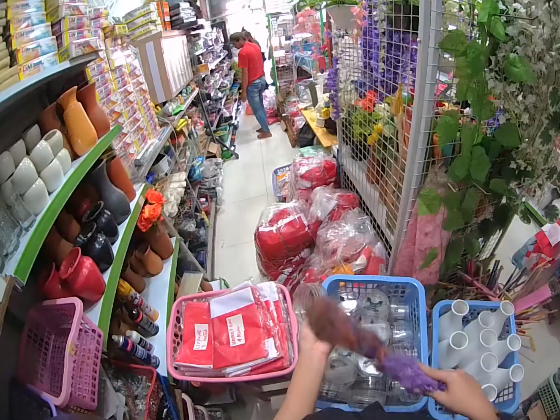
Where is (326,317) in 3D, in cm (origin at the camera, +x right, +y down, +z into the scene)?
(7.9, 19.9, 44.2)

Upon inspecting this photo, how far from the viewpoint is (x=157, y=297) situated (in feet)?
3.82

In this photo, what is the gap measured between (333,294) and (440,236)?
402mm

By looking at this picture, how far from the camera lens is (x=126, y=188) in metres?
1.09

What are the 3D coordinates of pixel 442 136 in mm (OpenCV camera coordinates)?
(411, -198, 552)

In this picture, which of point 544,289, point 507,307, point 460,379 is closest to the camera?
point 460,379

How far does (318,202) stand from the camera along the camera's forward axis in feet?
4.37

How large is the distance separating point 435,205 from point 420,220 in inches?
3.01

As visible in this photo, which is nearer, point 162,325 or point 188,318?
point 188,318

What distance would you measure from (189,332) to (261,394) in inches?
28.80

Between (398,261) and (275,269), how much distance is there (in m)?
0.79

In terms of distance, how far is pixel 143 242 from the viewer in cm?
120.7

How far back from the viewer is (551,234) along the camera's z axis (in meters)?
1.00

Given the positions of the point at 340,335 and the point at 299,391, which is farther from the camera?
the point at 340,335

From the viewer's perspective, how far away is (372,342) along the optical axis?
1.281 ft

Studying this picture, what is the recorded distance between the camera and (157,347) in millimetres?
951

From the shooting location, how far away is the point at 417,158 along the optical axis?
67.0 cm

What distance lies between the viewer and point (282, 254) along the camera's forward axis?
146.4 centimetres

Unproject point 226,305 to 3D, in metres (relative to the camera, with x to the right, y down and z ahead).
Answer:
(-0.188, 0.312, 0.807)

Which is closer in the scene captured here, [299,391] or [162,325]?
[299,391]

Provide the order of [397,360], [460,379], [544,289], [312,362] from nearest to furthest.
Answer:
1. [460,379]
2. [397,360]
3. [312,362]
4. [544,289]

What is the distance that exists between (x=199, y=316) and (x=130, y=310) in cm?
37.8

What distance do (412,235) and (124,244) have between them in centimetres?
111.2
